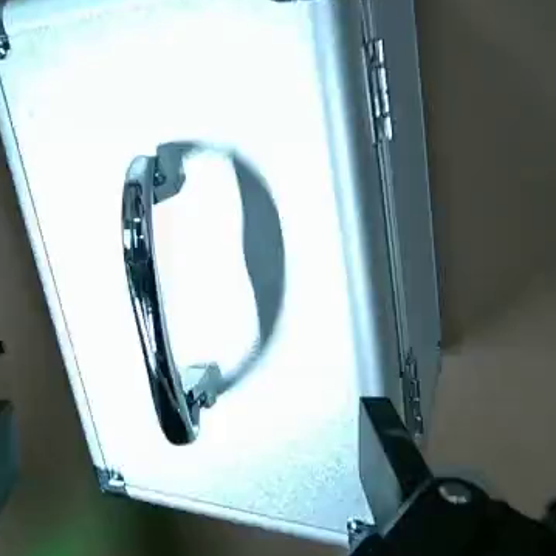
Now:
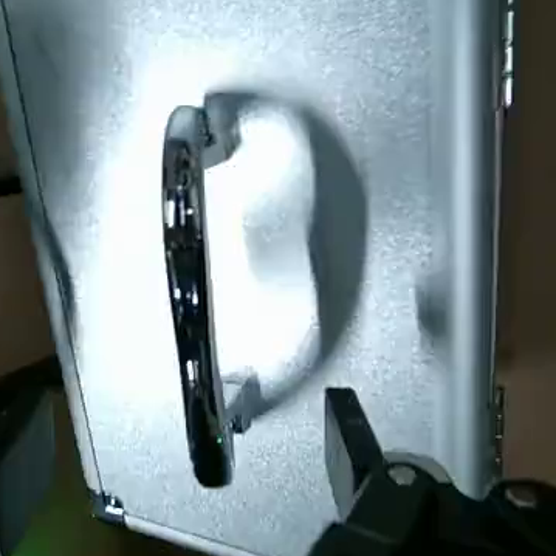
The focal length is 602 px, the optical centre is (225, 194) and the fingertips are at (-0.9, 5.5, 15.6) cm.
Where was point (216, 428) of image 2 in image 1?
[175, 401]
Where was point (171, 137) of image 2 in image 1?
[129, 179]
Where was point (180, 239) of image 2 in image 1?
[135, 258]
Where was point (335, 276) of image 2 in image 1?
[266, 282]
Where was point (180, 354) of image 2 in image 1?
[143, 349]
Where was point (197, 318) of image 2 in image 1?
[151, 320]
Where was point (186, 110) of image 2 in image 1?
[141, 159]
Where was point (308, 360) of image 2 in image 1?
[254, 346]
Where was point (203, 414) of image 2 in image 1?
[165, 392]
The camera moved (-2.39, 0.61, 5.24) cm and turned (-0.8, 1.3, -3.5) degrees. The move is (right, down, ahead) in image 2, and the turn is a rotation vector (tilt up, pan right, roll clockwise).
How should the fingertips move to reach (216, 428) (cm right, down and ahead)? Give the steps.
Match in image 1: (175, 401)
Lens distortion: small
With the camera's turn undone = (175, 401) rotated by (0.8, -1.3, 3.5) degrees = (149, 388)
Disparity in x = 149 - 216 = -67 px
Pixels from centre = 149 - 225 = -76 px
Depth = (focal length * move right - pixels from centre * move ahead) / disparity = (602 * (-2.39) - (-76) * 5.24) / (-67) = (-1438.78 - (-398.24)) / (-67) = -1040.54 / (-67) = 15.5 cm
Right of the camera = (x - centre x) * depth / focal length = (216 - 225) * 15.5 / 602 = -0.2 cm
Down from the camera = (y - centre y) * depth / focal length = (428 - 194) * 15.5 / 602 = 6.0 cm
From the fingertips = (right, down, depth) - fingertips = (-0.2, 6.0, 15.5) - (-0.9, 5.5, 15.6) = (0.7, 0.5, -0.1) cm
Would the fingertips close on that exact spot? yes
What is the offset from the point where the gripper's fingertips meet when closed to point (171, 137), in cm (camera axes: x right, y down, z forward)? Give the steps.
Match in image 1: (129, 179)
Lens distortion: small
With the camera's turn undone = (129, 179) rotated by (0.8, -1.3, 3.5) degrees = (116, 164)
Disparity in x = 116 - 171 = -55 px
Pixels from centre = 116 - 225 = -109 px
Depth = (focal length * move right - pixels from centre * move ahead) / disparity = (602 * (-2.39) - (-109) * 5.24) / (-55) = (-1438.78 - (-571.16)) / (-55) = -867.62 / (-55) = 15.8 cm
Right of the camera = (x - centre x) * depth / focal length = (171 - 225) * 15.8 / 602 = -1.4 cm
Down from the camera = (y - centre y) * depth / focal length = (137 - 194) * 15.8 / 602 = -1.5 cm
From the fingertips = (right, down, depth) - fingertips = (-1.4, -1.5, 15.8) - (-0.9, 5.5, 15.6) = (-0.5, -7.0, 0.2) cm
Would the fingertips close on that exact spot? no
